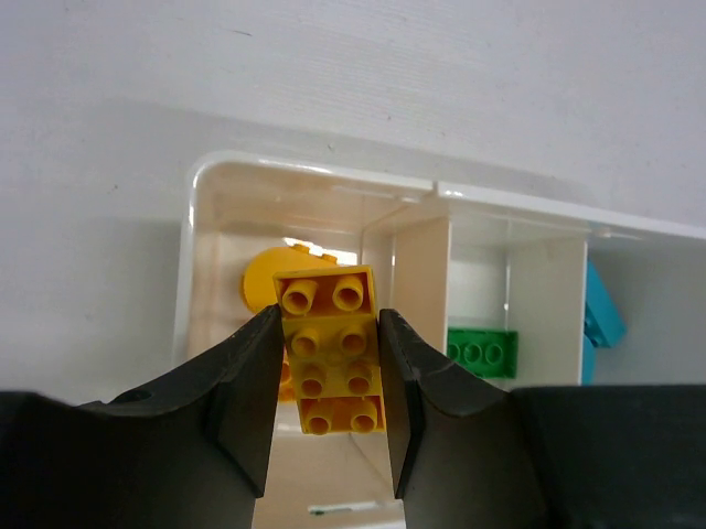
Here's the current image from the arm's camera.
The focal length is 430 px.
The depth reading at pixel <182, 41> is 9 inches.
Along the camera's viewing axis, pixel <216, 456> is 3 inches out.
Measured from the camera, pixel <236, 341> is 4 inches away.
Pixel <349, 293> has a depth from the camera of 5 inches.
